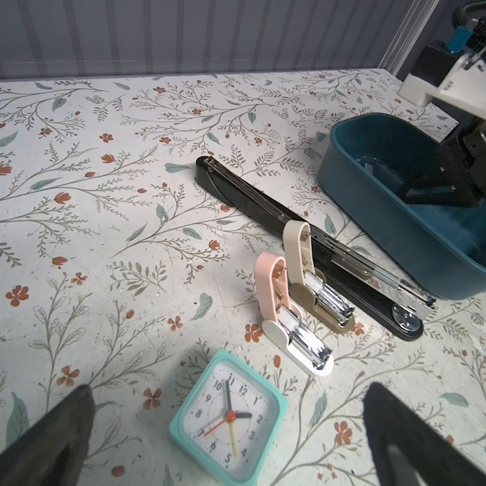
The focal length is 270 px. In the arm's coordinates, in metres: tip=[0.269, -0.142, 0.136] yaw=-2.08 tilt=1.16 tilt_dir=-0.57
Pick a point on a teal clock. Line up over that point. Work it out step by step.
Teal clock: at (228, 420)
Where the gripper would land: (201, 438)
Offset right in the image ≈ 0.017 m
Offset up in the image ≈ 0.010 m
Image right, in the arm's axes = (cos(yaw), sin(yaw)) = (cos(-2.08), sin(-2.08)) = (-0.487, -0.873)
Image up, in the arm's axes = (-sin(yaw), cos(yaw)) = (0.873, -0.487)
Move = offset right × image right + offset up × image up = 0.017 × (-0.487, -0.873) + 0.010 × (0.873, -0.487) = (0.000, -0.020) m
Goal = tip + move = (0.269, -0.142) + (0.000, -0.020) = (0.269, -0.162) m
Length of the move = √(0.000² + (-0.020)²) = 0.02000 m
Already lined up (within 0.02 m)? 0.02000 ≥ 0.02, so no
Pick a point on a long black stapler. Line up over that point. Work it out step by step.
Long black stapler: at (259, 211)
Where the gripper would land: (201, 438)
Offset right in the image ≈ 0.054 m
Offset up in the image ≈ 0.199 m
Image right, in the arm's axes = (cos(yaw), sin(yaw)) = (cos(-2.08), sin(-2.08)) = (-0.487, -0.873)
Image up, in the arm's axes = (-sin(yaw), cos(yaw)) = (0.873, -0.487)
Move = offset right × image right + offset up × image up = 0.054 × (-0.487, -0.873) + 0.199 × (0.873, -0.487) = (0.147, -0.144) m
Goal = tip + move = (0.269, -0.142) + (0.147, -0.144) = (0.416, -0.286) m
Length of the move = √(0.147² + (-0.144)²) = 0.206 m
Already lined up (within 0.02 m)? 0.206 ≥ 0.02, so no
